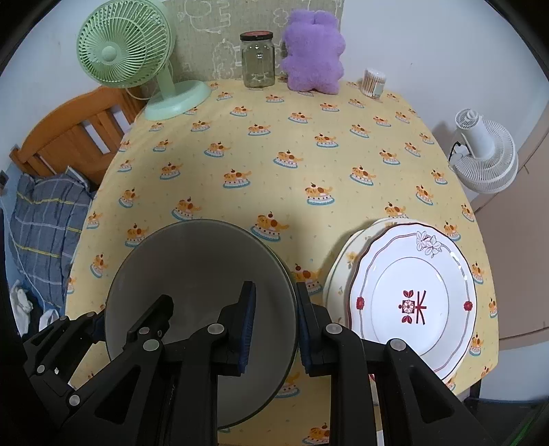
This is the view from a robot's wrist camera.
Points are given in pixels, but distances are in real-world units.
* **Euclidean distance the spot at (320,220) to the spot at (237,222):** 0.10 metres
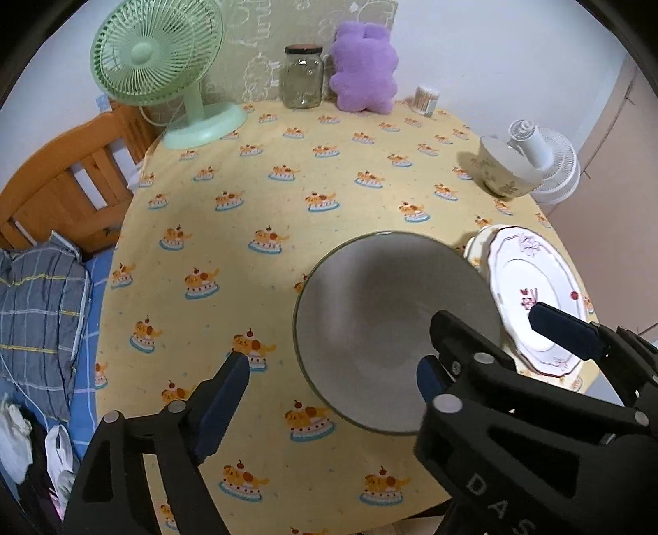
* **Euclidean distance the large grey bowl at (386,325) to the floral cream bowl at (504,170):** 0.30 metres
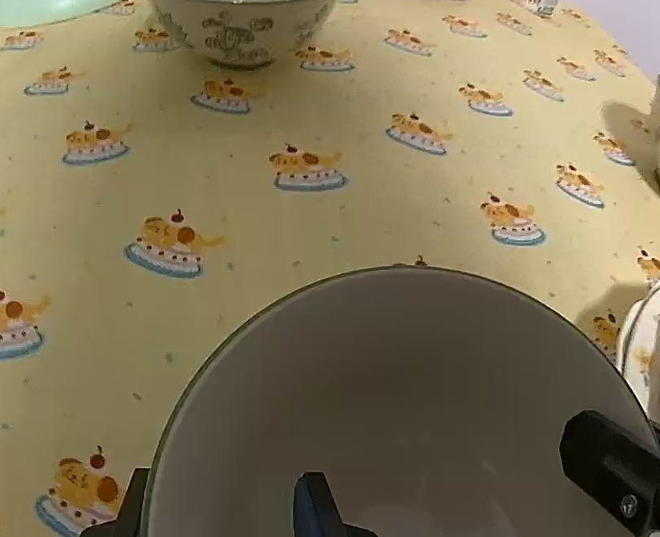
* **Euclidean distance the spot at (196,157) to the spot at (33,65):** 0.16 metres
